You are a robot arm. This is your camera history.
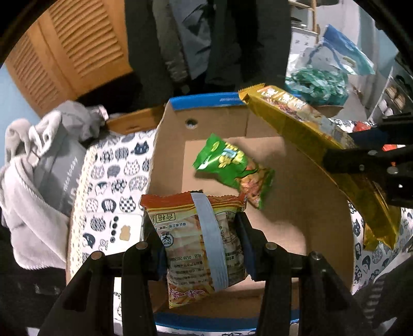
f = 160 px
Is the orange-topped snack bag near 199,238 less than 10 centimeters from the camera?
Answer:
Yes
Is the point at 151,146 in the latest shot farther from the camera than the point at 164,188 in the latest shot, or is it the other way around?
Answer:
That would be the point at 151,146 in the latest shot.
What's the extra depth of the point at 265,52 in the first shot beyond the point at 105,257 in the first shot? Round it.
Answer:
Roughly 25 centimeters.
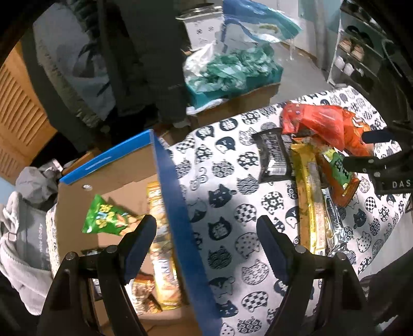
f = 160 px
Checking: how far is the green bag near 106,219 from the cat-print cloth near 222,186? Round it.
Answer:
Just about 20 centimeters.
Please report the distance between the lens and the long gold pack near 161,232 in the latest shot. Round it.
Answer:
23 centimeters, roughly.
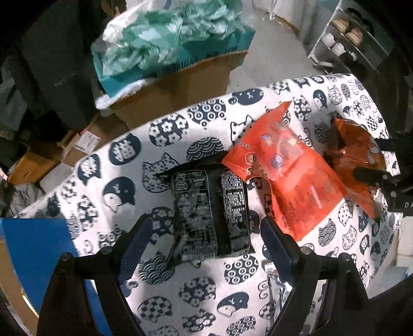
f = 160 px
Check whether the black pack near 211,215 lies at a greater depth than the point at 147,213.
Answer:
No
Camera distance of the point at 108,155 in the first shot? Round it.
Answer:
Around 34 centimeters.
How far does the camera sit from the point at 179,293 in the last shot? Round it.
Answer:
The point at 179,293 in the last shot sits about 13 centimeters away.
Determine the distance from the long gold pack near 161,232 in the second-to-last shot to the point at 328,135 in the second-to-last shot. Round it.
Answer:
Roughly 34 centimeters.
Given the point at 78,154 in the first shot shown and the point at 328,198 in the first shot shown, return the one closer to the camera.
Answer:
That would be the point at 328,198 in the first shot shown.
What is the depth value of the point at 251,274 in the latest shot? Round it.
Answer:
Its depth is about 15 centimeters.
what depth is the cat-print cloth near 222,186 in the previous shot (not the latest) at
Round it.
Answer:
Depth: 25 centimeters.
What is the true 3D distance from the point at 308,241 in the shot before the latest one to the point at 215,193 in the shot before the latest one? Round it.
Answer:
They're about 17 centimeters apart.
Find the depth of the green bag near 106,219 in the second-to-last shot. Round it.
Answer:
About 21 centimeters.
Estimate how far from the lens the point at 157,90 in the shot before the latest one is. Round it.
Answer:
Estimated at 35 centimeters.
